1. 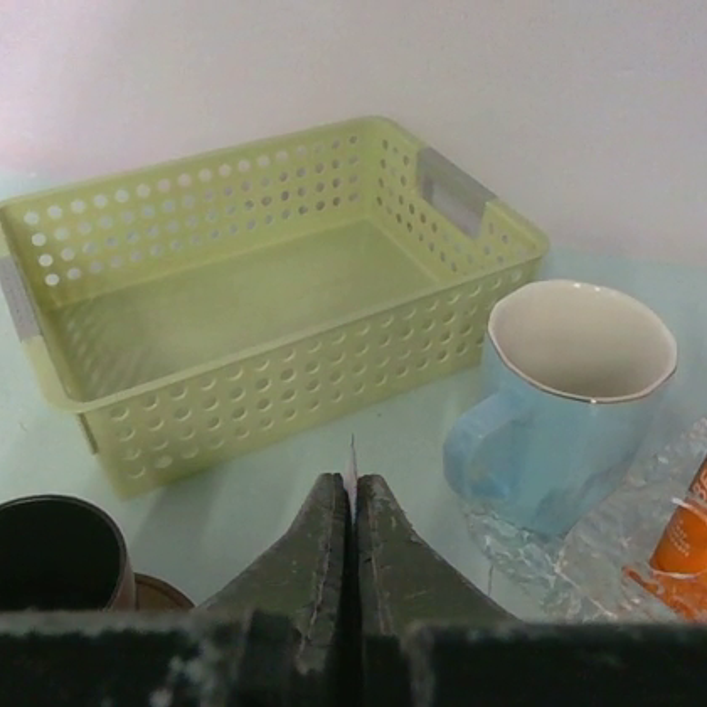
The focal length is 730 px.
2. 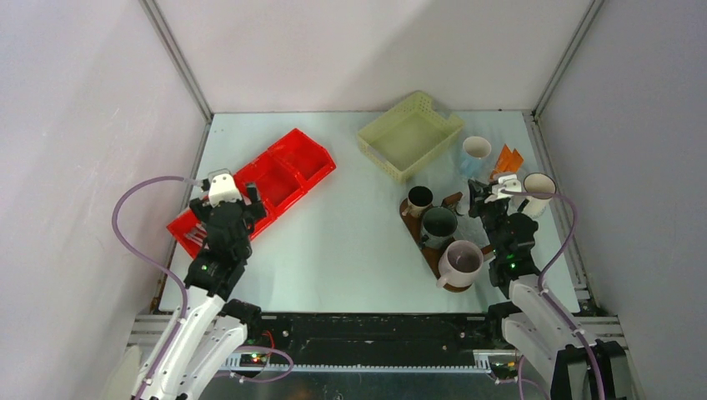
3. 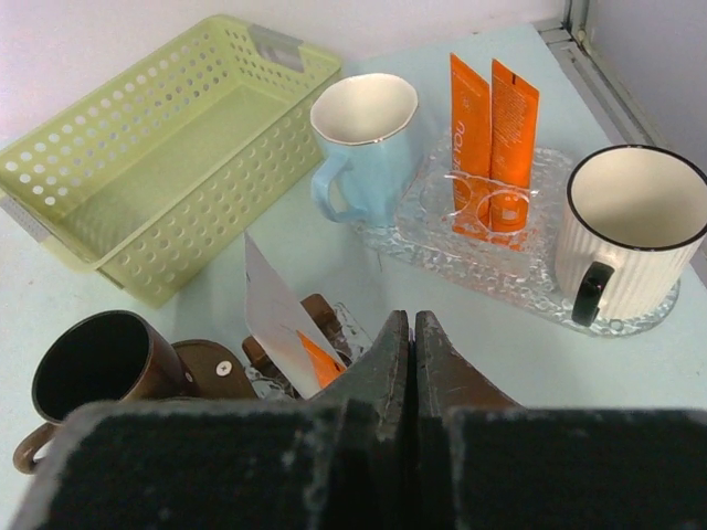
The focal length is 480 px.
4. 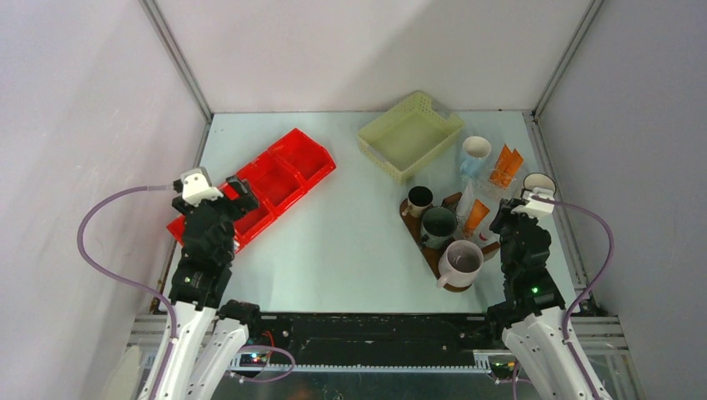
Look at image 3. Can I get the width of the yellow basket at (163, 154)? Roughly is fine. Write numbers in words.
Twenty-nine centimetres.
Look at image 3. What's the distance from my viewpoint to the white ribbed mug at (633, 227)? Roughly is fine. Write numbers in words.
Thirty-four centimetres.
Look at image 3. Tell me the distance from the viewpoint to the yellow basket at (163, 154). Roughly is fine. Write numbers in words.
Fifty-three centimetres.
